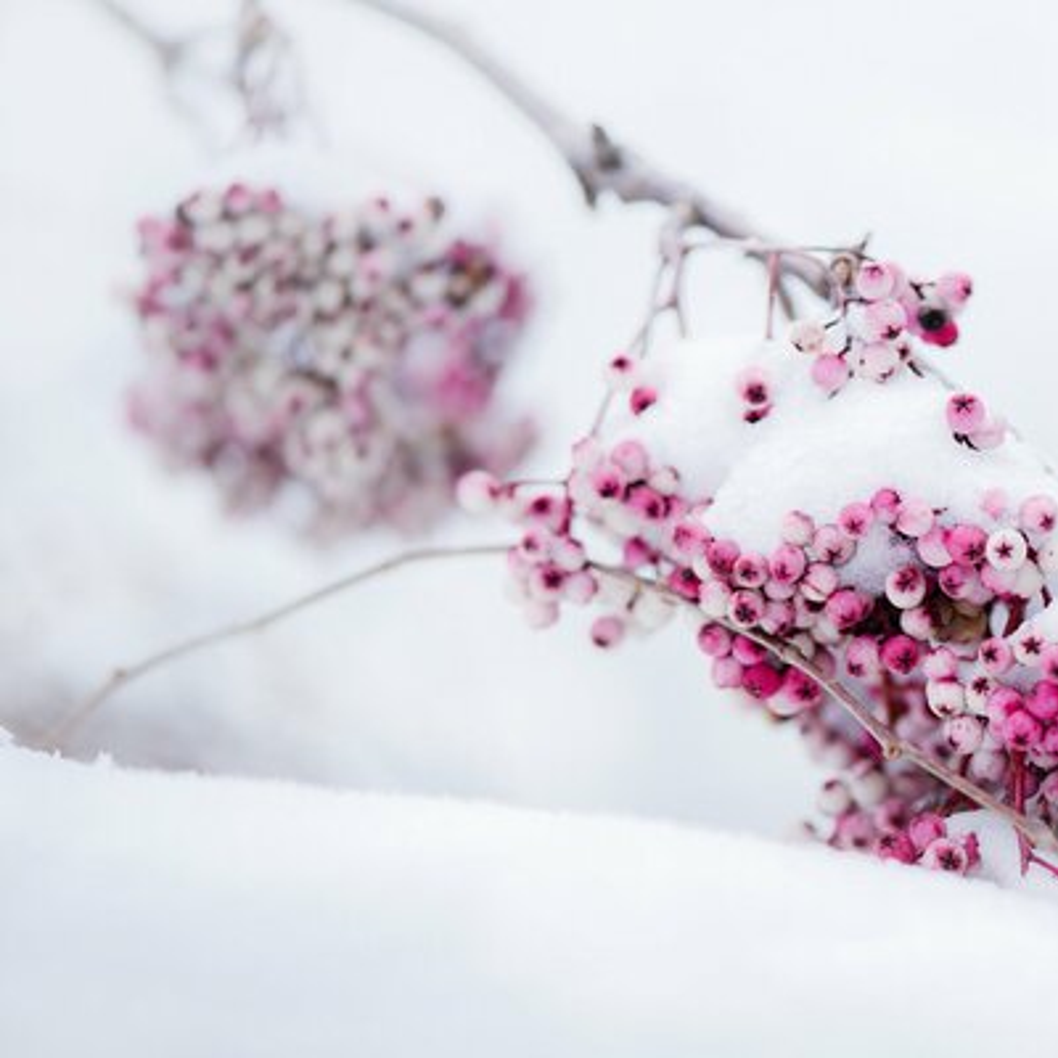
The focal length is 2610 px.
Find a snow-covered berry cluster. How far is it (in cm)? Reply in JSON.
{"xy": [969, 646], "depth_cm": 44.2}
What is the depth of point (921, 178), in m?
0.64
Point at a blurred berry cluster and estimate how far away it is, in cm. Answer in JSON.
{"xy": [326, 353], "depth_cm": 62.2}
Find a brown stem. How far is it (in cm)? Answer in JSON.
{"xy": [924, 765], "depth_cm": 41.3}
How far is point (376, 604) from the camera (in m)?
0.66
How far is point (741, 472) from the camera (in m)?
0.45
